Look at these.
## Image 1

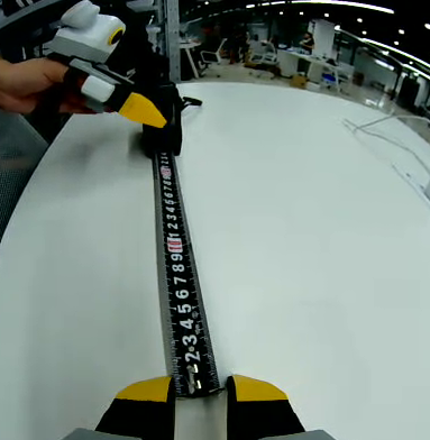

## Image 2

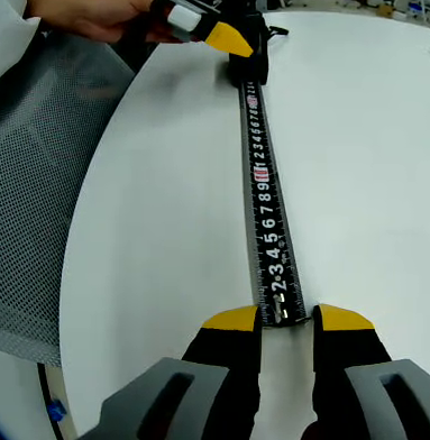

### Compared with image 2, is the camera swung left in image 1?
no

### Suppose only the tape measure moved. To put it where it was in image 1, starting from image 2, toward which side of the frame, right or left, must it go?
left

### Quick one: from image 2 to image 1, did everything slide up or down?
down

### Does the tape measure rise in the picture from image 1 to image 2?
yes

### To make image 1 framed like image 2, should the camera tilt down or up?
down

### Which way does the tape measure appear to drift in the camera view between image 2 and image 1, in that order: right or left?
left

